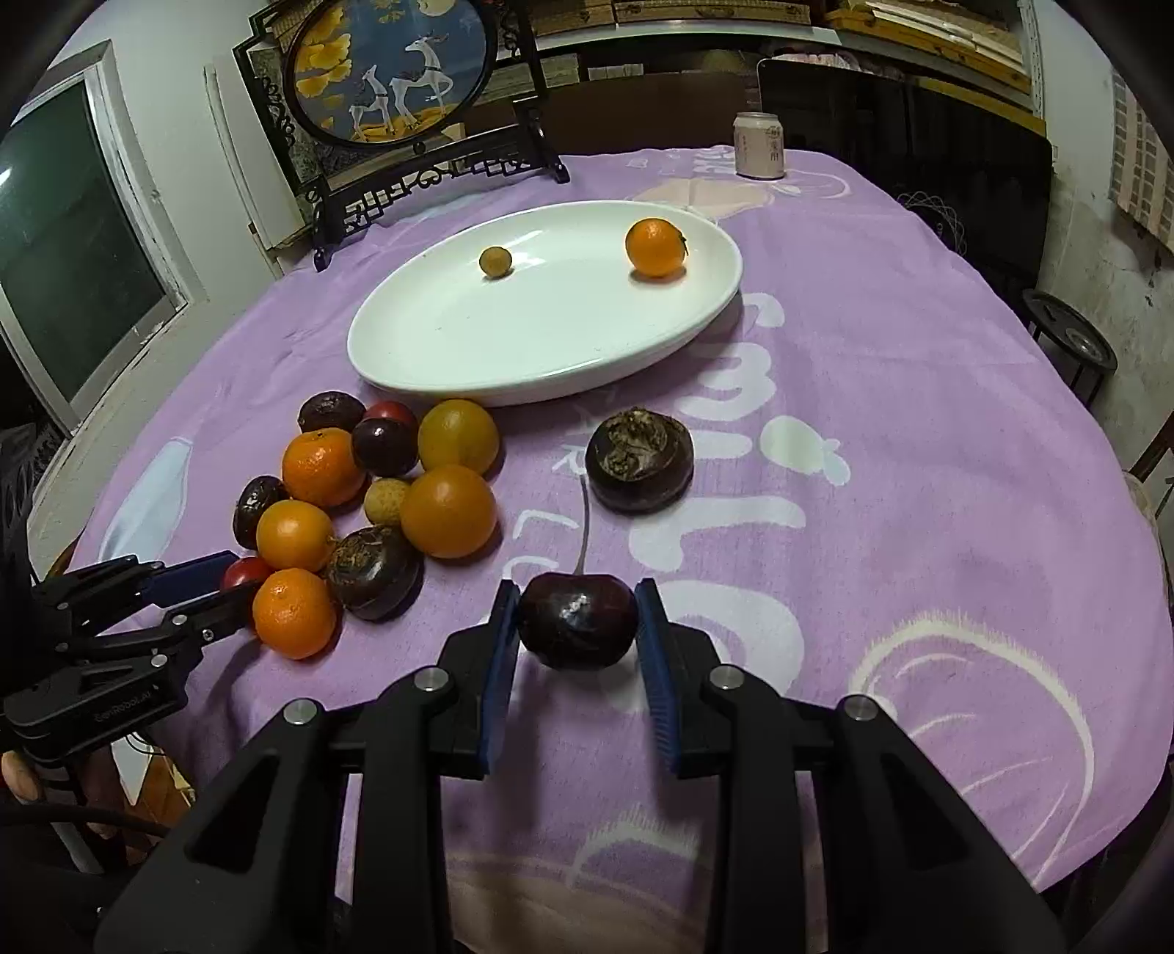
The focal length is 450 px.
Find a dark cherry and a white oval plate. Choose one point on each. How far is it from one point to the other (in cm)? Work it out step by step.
Dark cherry: pixel (577, 621), depth ≈ 10.4 cm
White oval plate: pixel (412, 352), depth ≈ 27.0 cm
Gap across the image ≈ 15.9 cm
Depth gap = 27.0 - 10.4 = 16.6 cm
Straight-line distance = √(gap across the image² + depth gap²) = √(15.9² + 16.6²) = 23.0 cm
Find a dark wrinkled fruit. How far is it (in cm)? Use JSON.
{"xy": [640, 461], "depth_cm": 16.1}
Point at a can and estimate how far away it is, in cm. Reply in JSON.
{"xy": [759, 147], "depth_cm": 40.8}
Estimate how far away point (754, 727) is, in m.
0.061
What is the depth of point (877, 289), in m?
0.239
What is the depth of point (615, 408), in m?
0.211
